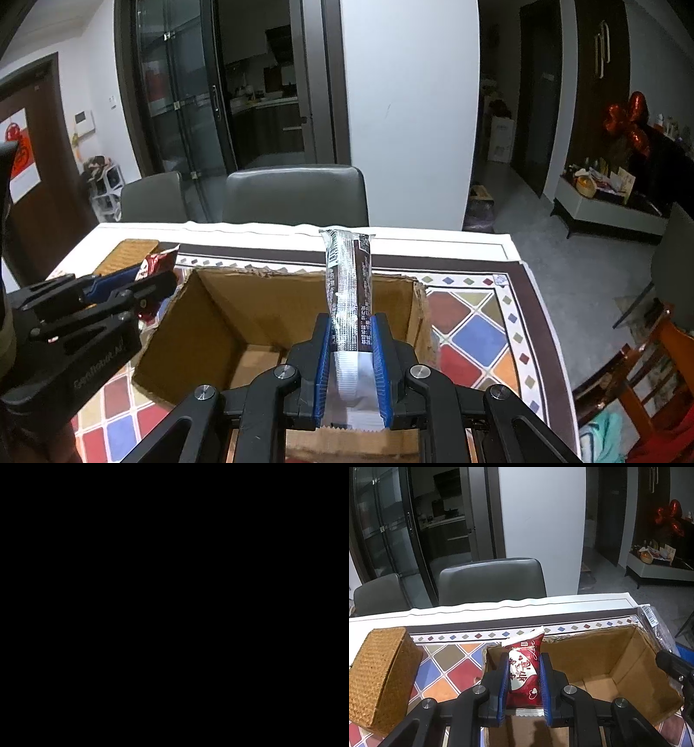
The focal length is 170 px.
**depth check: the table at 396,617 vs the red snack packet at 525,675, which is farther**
table

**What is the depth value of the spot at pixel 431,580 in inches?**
55.6

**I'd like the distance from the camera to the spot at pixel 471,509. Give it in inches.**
47.1

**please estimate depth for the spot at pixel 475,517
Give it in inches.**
47.4

